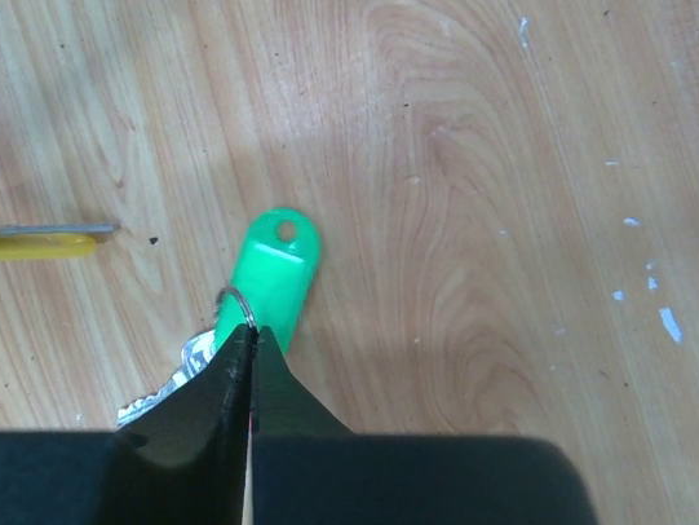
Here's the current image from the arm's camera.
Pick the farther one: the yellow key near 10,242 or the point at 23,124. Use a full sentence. Between the yellow key near 10,242 and the point at 23,124, the greater distance from the camera belongs to the point at 23,124.
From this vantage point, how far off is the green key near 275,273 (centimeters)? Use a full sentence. The estimated depth of the green key near 275,273 from the camera is 15.1 cm.
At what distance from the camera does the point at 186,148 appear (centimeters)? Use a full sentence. Relative to the camera, the point at 186,148 sits at a depth of 15.8 cm.
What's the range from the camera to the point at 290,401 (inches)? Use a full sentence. The point at 290,401 appears at a camera distance of 3.6 in.
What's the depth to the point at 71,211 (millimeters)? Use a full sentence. The point at 71,211 lies at roughly 166 mm from the camera.
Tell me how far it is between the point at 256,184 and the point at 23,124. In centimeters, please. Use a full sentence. The distance separating the point at 256,184 and the point at 23,124 is roughly 8.1 cm.
